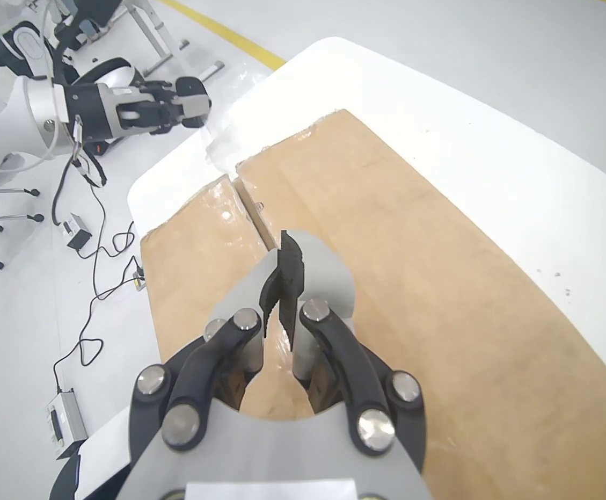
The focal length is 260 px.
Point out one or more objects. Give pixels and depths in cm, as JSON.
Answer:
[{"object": "box", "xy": [433, 310], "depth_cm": 15.1}]

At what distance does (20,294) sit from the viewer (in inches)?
54.42

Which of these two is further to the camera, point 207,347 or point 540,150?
point 540,150

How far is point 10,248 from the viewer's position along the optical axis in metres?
1.583

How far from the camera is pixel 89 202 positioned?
151.4 cm

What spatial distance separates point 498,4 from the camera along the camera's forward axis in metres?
1.287

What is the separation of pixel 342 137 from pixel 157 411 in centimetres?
21.8

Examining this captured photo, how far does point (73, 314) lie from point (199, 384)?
167.9 cm

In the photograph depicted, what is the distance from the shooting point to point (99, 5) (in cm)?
19.6

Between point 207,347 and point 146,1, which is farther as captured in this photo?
point 146,1

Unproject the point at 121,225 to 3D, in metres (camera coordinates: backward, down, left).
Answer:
(-1.357, -0.136, 1.033)

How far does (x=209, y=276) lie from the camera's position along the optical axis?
0.198 meters

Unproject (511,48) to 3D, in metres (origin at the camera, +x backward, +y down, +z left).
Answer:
(-1.160, -0.957, -0.998)

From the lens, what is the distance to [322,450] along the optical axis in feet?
0.177

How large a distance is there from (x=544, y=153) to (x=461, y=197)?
12.5cm

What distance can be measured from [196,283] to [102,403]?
4.230 ft

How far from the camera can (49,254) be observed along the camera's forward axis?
4.745 ft

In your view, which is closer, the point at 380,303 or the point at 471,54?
the point at 380,303
